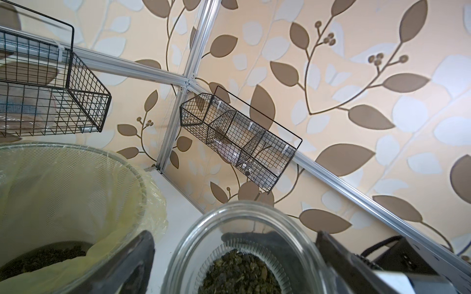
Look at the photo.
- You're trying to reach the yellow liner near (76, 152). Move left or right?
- Left
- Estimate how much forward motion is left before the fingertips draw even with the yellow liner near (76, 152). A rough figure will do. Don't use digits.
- Two hundred twenty-seven millimetres
